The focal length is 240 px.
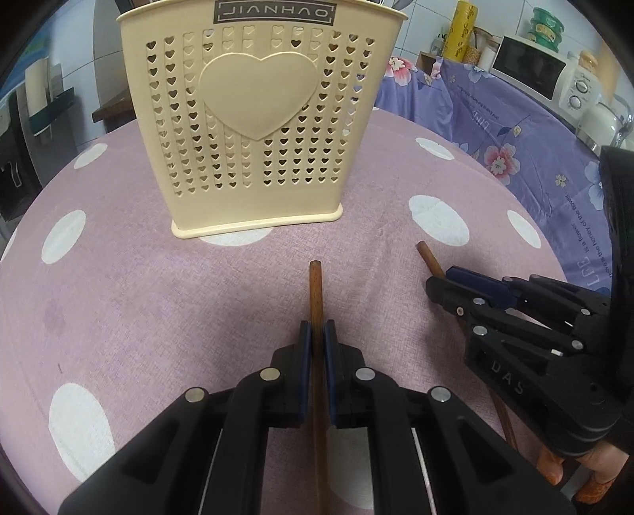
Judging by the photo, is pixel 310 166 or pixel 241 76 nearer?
pixel 241 76

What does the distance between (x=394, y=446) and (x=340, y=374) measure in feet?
0.121

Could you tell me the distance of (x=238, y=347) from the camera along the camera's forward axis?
0.392 ft

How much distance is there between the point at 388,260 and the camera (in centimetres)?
17.0

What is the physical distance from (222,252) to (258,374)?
98mm

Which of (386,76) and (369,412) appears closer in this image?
(369,412)

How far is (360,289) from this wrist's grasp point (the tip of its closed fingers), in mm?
40

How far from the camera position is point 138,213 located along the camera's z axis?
0.536 ft

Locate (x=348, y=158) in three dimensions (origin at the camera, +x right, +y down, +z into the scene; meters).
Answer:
(0.020, -0.068, 0.142)

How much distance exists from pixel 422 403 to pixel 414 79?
79.6cm

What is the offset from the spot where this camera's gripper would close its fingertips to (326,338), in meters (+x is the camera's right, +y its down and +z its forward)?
(0.004, -0.003, -0.026)

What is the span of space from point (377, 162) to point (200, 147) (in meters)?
0.204

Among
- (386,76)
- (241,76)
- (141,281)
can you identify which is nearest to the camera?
(241,76)

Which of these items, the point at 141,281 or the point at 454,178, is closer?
the point at 141,281

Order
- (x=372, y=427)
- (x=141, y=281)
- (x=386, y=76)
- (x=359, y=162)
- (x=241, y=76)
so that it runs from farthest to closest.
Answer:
(x=386, y=76), (x=359, y=162), (x=141, y=281), (x=241, y=76), (x=372, y=427)

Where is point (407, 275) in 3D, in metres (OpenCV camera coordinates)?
(0.064, 0.006, 0.165)

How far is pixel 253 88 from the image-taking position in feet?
0.288

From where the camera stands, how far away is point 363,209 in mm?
199

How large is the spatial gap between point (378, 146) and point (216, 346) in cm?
29.4

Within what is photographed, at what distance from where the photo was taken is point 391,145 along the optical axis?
29.7 centimetres

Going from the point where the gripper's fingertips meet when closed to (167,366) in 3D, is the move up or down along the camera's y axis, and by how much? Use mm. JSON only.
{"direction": "down", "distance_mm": 20}

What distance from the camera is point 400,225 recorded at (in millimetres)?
195

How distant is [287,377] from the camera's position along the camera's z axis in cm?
8.1

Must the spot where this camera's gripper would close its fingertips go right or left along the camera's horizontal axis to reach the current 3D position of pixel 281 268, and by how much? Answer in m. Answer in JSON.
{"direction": "left", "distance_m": 0.022}

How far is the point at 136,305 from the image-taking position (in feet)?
0.395

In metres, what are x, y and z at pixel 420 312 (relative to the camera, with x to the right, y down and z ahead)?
(0.068, 0.031, 0.148)

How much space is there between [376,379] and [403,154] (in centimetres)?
29.7
